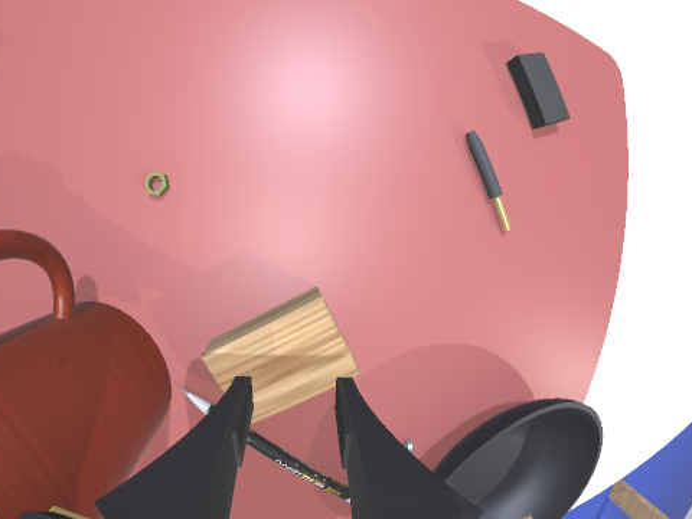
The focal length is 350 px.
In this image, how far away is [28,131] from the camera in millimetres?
117

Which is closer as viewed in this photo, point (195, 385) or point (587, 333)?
point (195, 385)

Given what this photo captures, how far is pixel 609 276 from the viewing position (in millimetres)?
179

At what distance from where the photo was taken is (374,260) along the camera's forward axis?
0.153m

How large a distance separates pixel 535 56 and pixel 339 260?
151 millimetres

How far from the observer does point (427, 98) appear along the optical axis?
0.150m

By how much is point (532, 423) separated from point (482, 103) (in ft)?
0.597

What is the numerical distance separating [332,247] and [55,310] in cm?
12.2

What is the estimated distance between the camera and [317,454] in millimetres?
159

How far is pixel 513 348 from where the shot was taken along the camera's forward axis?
171 millimetres

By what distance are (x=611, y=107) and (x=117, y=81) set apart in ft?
0.966

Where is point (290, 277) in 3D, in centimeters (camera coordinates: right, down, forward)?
(-2.4, 0.8, 14.8)

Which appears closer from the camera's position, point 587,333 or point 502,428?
point 502,428

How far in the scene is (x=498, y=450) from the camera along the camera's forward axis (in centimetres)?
17.3

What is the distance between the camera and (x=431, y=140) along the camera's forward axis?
0.152 metres

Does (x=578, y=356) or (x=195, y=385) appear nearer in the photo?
(x=195, y=385)

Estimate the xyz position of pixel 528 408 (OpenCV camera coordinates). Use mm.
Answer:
(88, 69, 139)
